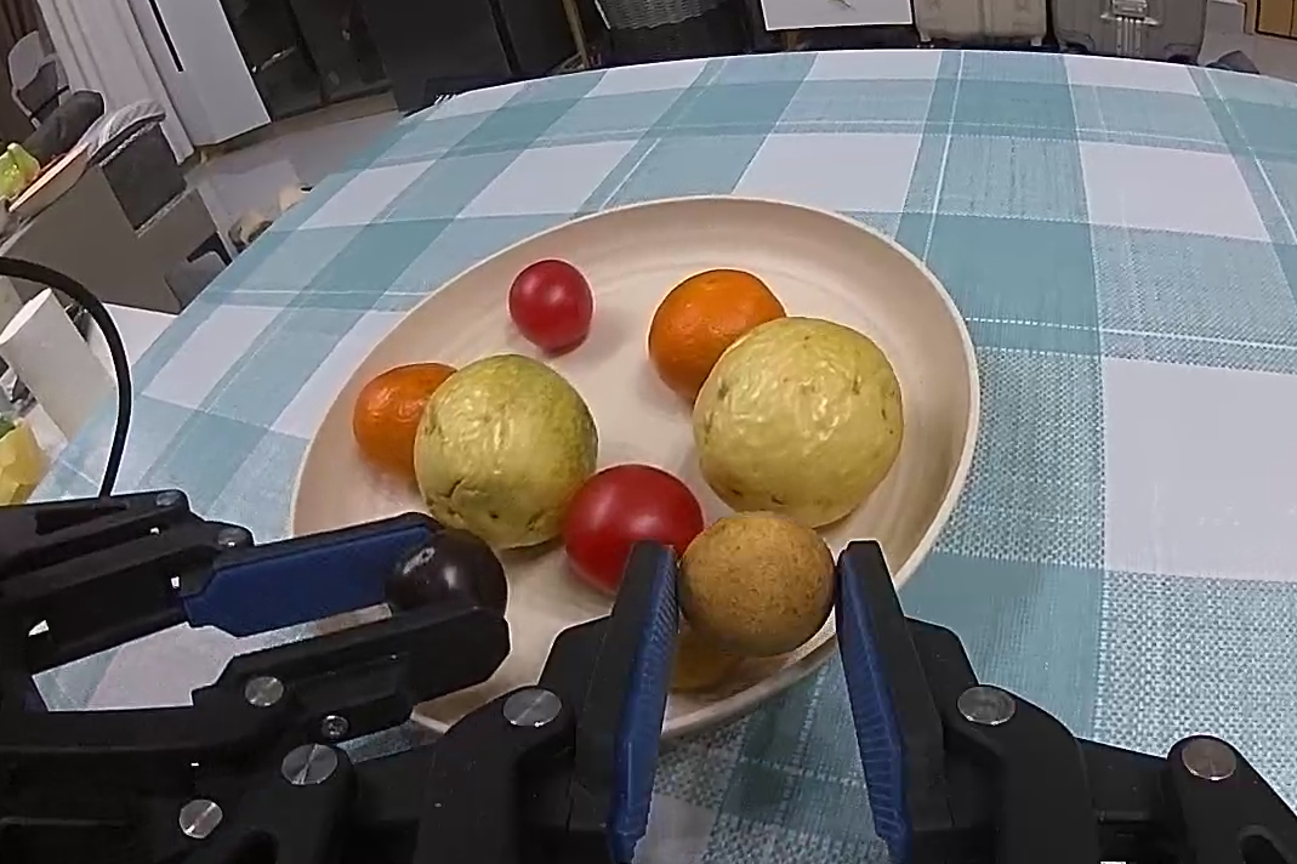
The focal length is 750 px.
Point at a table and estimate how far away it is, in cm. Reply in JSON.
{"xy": [1266, 299], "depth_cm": 22.4}
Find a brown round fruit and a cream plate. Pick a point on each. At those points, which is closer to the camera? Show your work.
Brown round fruit: pixel (757, 581), depth: about 12.0 cm
Cream plate: pixel (841, 263), depth: about 24.8 cm
Comparison: 12.0 < 24.8
Closer: brown round fruit
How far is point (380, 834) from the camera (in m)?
0.061
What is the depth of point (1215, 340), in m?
0.215
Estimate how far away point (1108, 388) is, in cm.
21.0
